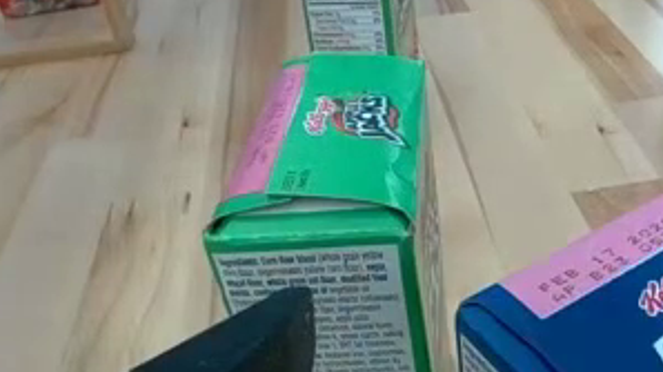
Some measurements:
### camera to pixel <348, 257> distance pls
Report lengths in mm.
About 149 millimetres.

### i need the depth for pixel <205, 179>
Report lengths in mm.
About 390 millimetres.

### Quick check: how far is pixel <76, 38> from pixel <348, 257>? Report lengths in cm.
About 45.4 centimetres.

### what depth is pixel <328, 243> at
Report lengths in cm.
About 14.8 centimetres.

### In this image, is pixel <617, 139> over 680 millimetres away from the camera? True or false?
False.

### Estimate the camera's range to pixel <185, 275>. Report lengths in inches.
About 13.0 inches.

